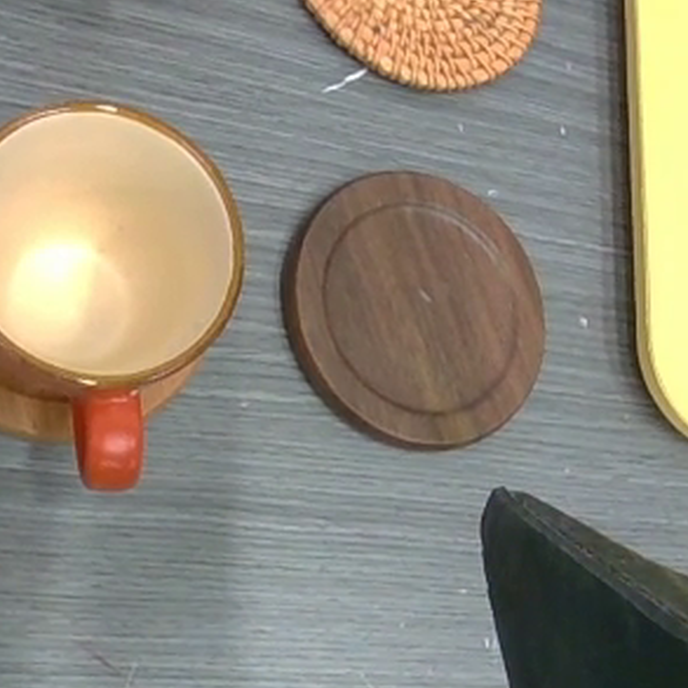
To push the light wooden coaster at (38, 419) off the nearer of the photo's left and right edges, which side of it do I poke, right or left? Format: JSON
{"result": "right"}

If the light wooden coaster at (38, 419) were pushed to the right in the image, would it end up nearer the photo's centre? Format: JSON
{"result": "yes"}

